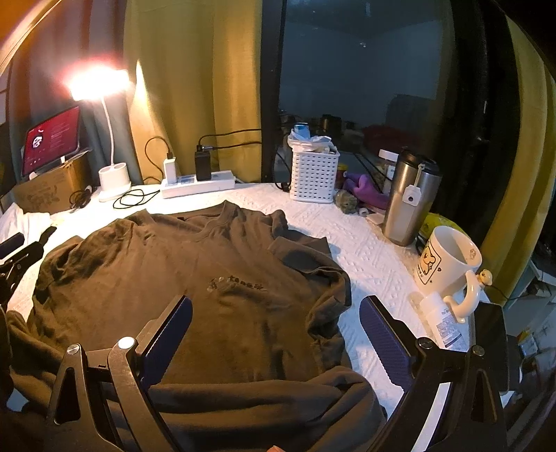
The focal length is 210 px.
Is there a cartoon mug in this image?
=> yes
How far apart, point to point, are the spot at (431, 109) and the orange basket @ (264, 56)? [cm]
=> no orange basket in this image
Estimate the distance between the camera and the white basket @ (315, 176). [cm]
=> 43.3
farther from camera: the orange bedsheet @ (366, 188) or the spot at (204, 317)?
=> orange bedsheet not found
